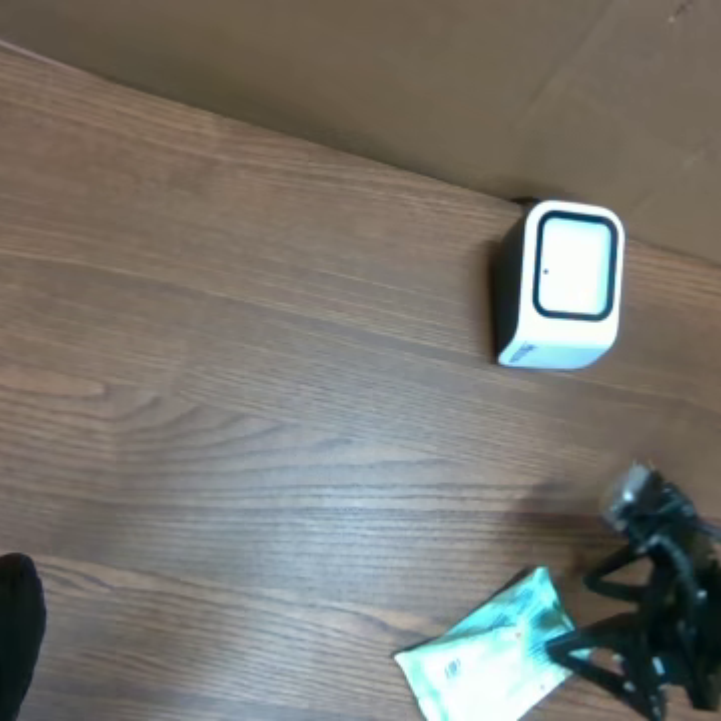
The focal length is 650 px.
Camera view: the pale green packet left or right of the gripper? -> Right.
What is the depth gap between the gripper fingertips and the pale green packet, along the approach direction only (centimeters)? -> 26.2 centimeters.
Would the jaws have to travel up or down in the wrist-cam image to be aimed directly at the pale green packet? -> Down.
